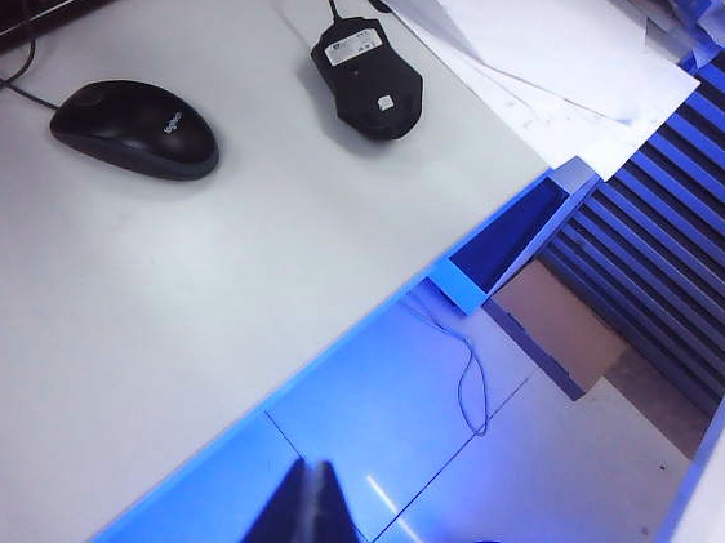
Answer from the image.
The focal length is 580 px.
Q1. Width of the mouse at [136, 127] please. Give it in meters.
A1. 0.061 meters

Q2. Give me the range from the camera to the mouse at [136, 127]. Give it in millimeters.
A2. 385 millimeters

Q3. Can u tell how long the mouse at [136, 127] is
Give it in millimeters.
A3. 106 millimeters

